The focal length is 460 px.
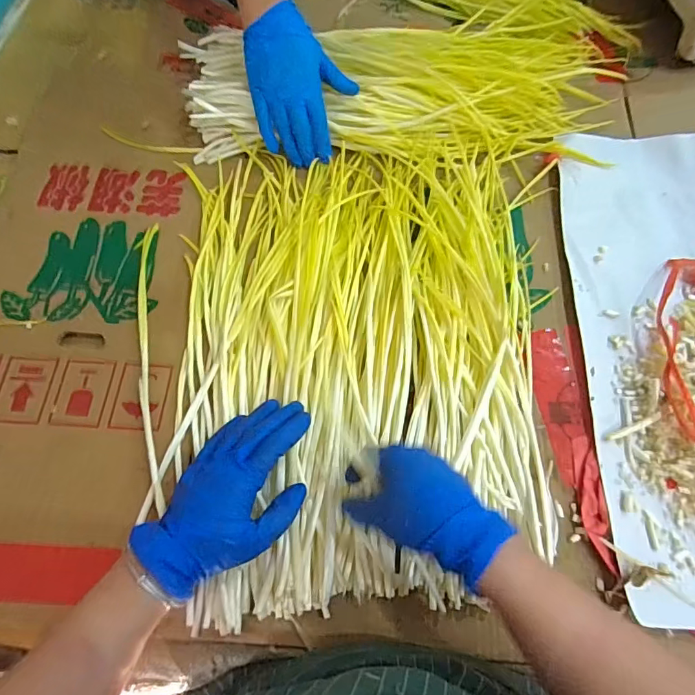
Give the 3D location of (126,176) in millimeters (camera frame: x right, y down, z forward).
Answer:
(-278, -215, 581)

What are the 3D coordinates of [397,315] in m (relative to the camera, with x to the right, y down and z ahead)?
(0.051, -0.033, 0.473)

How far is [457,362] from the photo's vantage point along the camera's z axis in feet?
1.486

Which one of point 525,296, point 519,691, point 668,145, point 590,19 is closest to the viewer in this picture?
point 519,691

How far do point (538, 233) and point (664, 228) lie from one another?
0.143 m

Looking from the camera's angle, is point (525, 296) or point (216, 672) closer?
point (216, 672)

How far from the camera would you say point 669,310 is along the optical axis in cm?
50.0

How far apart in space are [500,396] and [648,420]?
14.6cm

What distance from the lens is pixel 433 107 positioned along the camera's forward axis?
1.845ft

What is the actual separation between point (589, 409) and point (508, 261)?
0.177 metres

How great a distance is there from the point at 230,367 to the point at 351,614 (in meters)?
0.250

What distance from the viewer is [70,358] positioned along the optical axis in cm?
48.4

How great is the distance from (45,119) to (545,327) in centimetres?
70.6

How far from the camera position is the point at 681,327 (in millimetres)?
493

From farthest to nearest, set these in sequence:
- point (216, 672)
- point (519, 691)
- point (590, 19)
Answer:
1. point (590, 19)
2. point (216, 672)
3. point (519, 691)

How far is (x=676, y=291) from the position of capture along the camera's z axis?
20.07 inches

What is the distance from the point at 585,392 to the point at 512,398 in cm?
8.6

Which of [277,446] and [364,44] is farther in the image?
[364,44]

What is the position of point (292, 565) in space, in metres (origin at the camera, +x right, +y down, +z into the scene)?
(-0.046, 0.179, 0.381)

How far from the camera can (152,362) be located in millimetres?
479

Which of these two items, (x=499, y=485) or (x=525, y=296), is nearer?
(x=499, y=485)

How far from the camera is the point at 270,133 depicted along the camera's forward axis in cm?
55.0

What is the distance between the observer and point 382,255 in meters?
0.515
